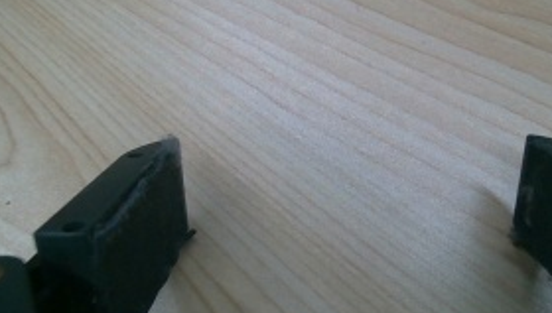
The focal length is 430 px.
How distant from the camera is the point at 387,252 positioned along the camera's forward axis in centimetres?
10.2

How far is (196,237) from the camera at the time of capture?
108 millimetres

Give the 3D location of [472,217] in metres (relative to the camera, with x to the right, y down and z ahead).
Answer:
(0.049, 0.015, 0.104)

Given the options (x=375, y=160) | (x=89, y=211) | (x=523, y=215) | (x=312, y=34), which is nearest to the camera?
(x=89, y=211)

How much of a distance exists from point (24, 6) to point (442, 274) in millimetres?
152

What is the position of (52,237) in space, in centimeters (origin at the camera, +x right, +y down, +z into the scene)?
(-3.0, 1.1, 6.0)

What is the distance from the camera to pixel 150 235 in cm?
7.7

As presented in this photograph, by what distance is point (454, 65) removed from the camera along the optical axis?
124 mm

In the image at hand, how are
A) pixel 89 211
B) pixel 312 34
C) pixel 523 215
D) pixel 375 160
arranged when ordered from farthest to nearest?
1. pixel 312 34
2. pixel 375 160
3. pixel 523 215
4. pixel 89 211

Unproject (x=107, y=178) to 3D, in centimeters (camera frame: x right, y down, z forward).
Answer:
(-2.8, 0.4, 7.5)

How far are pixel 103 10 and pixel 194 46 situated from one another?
0.116 feet

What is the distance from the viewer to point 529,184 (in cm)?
8.2

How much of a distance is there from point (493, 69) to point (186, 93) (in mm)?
91

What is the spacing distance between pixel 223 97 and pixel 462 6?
0.083m

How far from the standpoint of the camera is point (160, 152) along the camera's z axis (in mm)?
84

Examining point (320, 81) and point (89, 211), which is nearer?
point (89, 211)

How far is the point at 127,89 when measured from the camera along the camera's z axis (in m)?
0.128

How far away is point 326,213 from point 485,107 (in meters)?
0.056

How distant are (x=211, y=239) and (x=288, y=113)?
4.0 cm

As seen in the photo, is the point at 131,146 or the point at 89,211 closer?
the point at 89,211

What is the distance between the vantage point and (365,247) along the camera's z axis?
0.338 feet

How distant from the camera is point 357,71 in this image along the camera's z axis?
0.411ft

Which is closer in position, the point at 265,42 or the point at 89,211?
the point at 89,211
